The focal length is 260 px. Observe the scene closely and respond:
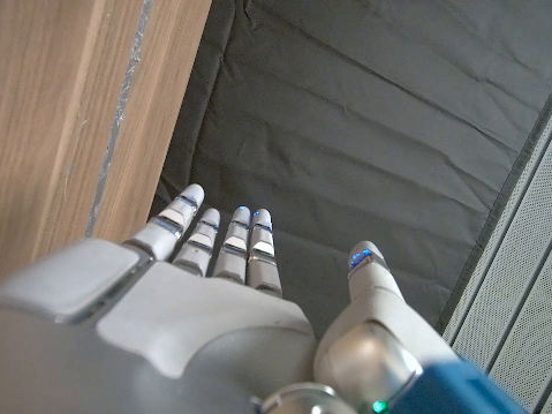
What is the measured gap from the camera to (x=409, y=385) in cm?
5.4

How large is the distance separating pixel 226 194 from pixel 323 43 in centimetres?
35.7

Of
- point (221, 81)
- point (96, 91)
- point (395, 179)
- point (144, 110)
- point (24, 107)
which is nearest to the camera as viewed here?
point (24, 107)

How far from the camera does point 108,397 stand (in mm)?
46

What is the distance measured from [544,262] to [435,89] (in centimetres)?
106.9

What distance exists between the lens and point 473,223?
678 mm

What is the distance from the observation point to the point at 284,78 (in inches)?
21.77

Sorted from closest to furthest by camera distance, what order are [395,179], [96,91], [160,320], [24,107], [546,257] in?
1. [160,320]
2. [24,107]
3. [96,91]
4. [395,179]
5. [546,257]

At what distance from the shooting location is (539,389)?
3.365 ft

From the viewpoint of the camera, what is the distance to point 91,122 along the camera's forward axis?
0.239m

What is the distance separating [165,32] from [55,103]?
0.209m

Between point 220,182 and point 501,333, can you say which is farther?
point 501,333

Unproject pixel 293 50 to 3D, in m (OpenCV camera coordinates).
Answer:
(0.035, -0.299, 0.548)

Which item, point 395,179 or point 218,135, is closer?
point 218,135

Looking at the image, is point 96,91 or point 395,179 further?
point 395,179

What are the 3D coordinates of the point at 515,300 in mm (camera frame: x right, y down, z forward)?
(1083, 393, 1190)

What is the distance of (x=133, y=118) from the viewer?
1.071 feet

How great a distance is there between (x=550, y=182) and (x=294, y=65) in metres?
1.408

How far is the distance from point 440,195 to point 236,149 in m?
0.508

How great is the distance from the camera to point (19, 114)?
0.159m

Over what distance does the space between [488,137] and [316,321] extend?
58.9cm

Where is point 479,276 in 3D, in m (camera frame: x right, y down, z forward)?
(1.061, 0.336, 1.368)

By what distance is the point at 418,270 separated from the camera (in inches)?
26.52
